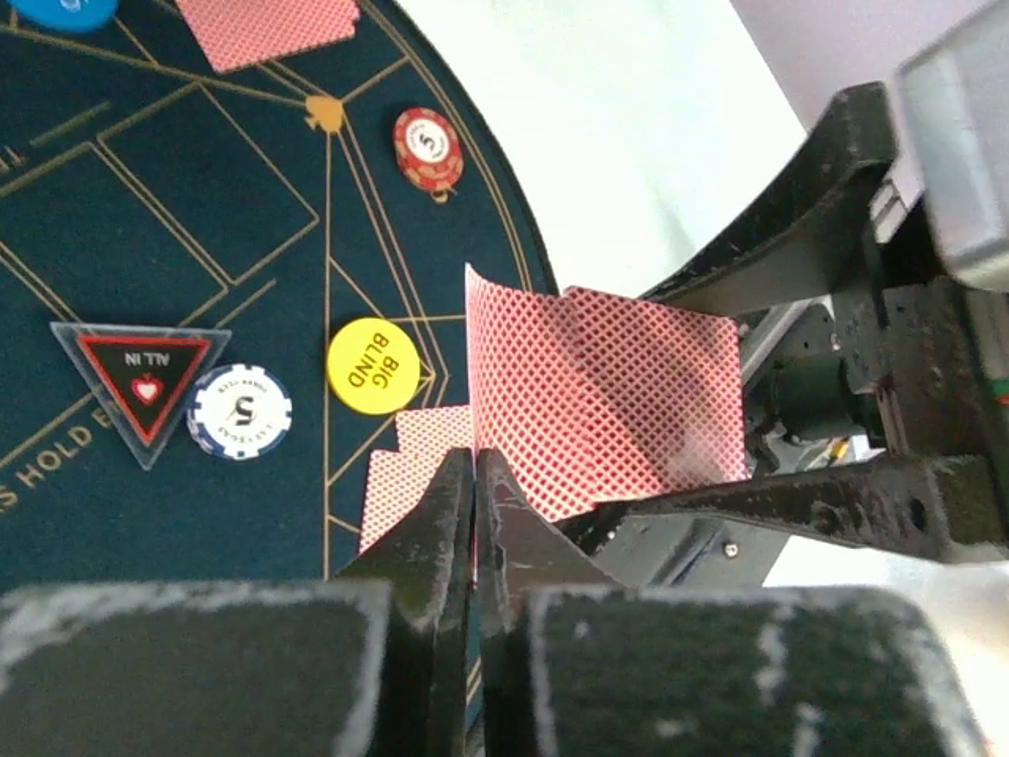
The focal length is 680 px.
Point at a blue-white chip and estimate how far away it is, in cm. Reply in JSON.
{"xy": [237, 421], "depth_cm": 28.8}
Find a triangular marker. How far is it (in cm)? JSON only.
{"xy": [139, 363], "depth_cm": 29.3}
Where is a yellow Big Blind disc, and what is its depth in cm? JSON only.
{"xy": [371, 350], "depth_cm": 35.3}
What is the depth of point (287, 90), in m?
0.362
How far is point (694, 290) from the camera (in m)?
0.221
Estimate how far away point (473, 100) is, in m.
0.426
